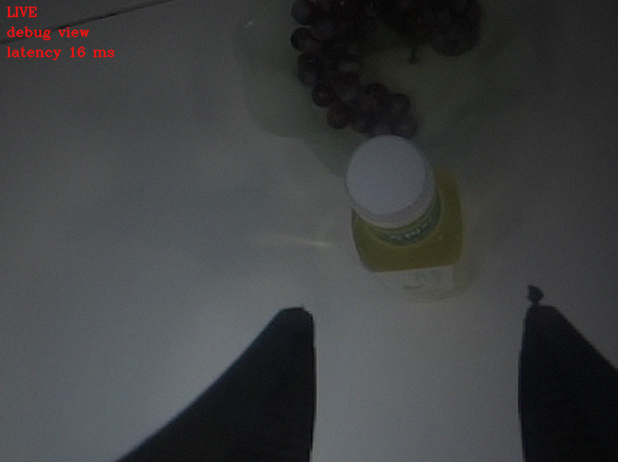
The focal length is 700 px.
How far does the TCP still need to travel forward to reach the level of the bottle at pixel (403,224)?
19.6 cm
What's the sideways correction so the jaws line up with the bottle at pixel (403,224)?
left by 0.4 cm
